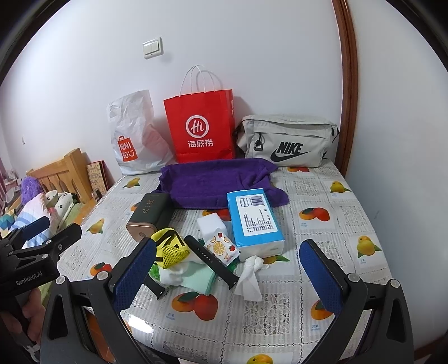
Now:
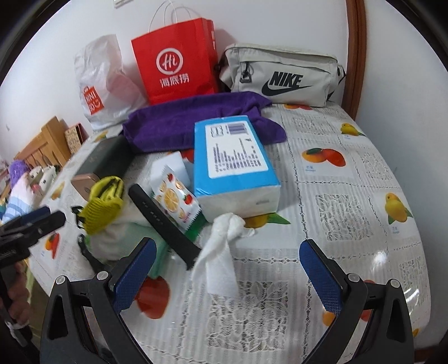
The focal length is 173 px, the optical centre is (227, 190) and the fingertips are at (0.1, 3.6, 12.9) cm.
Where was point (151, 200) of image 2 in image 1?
[203, 247]
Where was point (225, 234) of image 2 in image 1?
[252, 267]
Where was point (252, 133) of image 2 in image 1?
[266, 203]
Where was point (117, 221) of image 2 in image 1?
[183, 260]
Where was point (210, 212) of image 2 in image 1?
[244, 255]
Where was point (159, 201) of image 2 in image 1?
[208, 248]
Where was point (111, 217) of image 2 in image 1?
[182, 258]
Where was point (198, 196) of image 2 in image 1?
[239, 247]
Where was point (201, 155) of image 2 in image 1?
[237, 221]
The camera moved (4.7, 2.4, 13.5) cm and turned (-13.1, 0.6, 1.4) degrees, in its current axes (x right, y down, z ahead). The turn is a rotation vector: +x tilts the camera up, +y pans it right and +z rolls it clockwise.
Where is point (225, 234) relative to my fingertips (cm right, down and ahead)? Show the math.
Same point in image 1: (252, 267)
Lens distortion: too large to triangulate
Depth: about 17.5 cm
Right of the camera = (x - centre x) * depth / focal length = (225 - 227) * 17.5 / 173 = -0.2 cm
Down from the camera = (y - centre y) * depth / focal length = (234 - 190) * 17.5 / 173 = 4.5 cm
Offset = (right, down, depth) - fingertips = (-0.2, 4.5, 17.5) - (0.1, 3.6, 12.9) = (-0.3, 0.9, 4.6) cm
Between the fingers? no
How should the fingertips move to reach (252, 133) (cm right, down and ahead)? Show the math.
Same point in image 1: (266, 203)
Lens distortion: too large to triangulate
Depth: about 22.6 cm
Right of the camera: about 3.3 cm
Down from the camera: about -7.8 cm
Offset = (right, down, depth) - fingertips = (3.3, -7.8, 22.6) - (0.1, 3.6, 12.9) = (3.2, -11.4, 9.7) cm
Between the fingers? no
